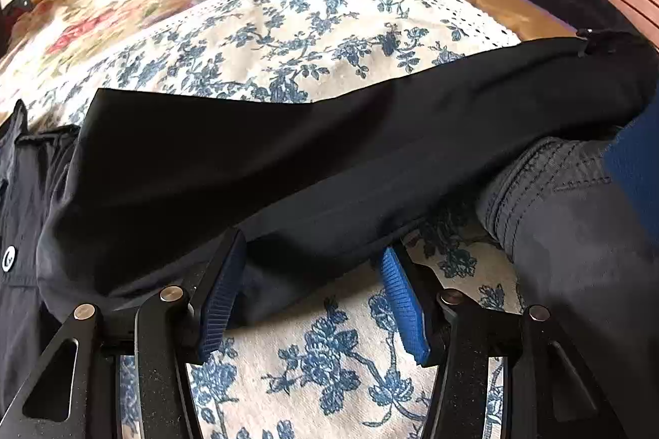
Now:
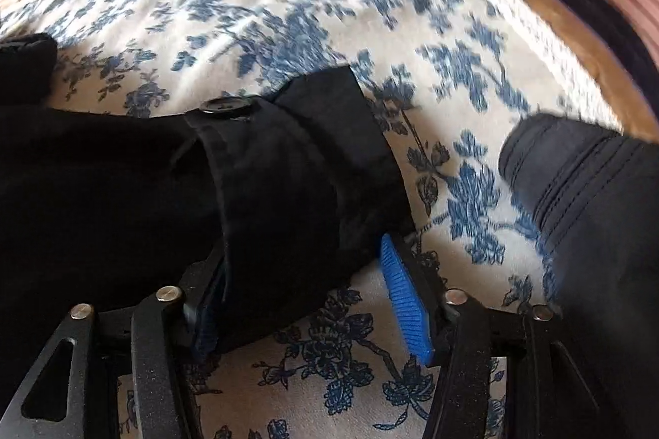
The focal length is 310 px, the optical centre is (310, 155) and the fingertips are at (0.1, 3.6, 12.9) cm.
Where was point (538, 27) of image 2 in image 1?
[504, 38]
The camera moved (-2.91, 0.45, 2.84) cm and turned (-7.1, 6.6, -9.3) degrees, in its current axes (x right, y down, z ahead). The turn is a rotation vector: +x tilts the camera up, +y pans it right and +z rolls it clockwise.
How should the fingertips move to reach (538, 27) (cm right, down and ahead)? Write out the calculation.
Same point in image 1: (504, 38)
Lens distortion: too large to triangulate
Estimated depth ≈ 17.2 cm
Right of the camera ≈ 17.3 cm
Down from the camera ≈ -9.7 cm
Offset = (right, down, depth) - fingertips = (17.3, -9.7, 17.2) - (0.1, 3.6, 12.9) = (17.2, -13.3, 4.3) cm
Between the fingers? no
